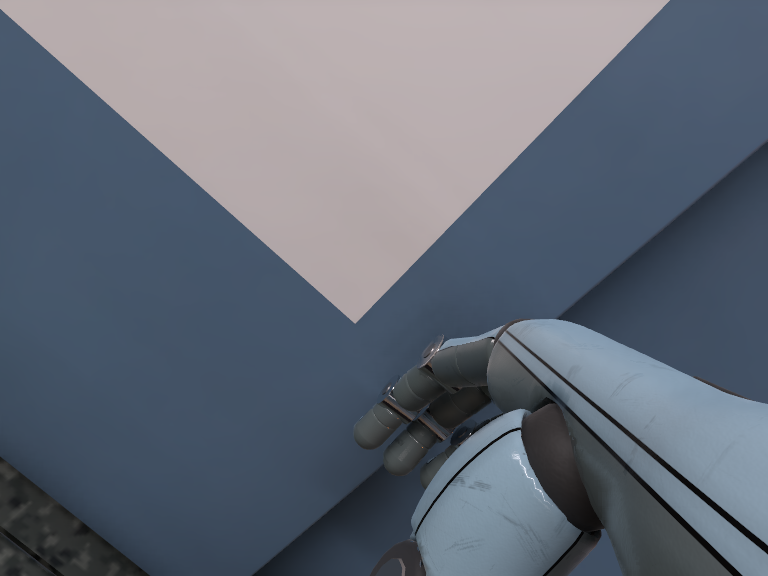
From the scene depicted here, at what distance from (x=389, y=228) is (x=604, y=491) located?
18.9 cm

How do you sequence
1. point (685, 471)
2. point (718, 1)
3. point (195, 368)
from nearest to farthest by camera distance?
point (685, 471)
point (718, 1)
point (195, 368)

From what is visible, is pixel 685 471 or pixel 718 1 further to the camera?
pixel 718 1

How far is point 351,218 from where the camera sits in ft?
0.85

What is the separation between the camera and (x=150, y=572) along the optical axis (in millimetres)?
376

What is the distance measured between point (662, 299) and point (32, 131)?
1.119 feet

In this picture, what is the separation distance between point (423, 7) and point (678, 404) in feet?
0.66

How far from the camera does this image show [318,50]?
0.24 meters

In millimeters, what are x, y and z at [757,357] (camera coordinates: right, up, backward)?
(195, -36, -275)

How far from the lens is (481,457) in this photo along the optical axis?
0.10 meters

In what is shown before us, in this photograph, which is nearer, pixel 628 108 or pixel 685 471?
pixel 685 471

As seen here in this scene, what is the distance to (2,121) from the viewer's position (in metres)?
0.28

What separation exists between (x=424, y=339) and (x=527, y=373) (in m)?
0.15

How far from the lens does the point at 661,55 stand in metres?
0.21

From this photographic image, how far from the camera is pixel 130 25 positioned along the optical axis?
0.817ft

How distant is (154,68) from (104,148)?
0.169ft

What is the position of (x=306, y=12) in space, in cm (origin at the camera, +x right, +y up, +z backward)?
(-3.4, 12.1, -23.3)

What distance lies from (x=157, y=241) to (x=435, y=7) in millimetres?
183

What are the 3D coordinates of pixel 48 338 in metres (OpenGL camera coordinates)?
(-0.205, -0.031, -0.322)

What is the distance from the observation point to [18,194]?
0.29 m

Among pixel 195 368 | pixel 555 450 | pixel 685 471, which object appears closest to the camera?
pixel 685 471

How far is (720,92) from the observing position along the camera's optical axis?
21.4 cm

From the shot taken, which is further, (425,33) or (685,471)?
(425,33)
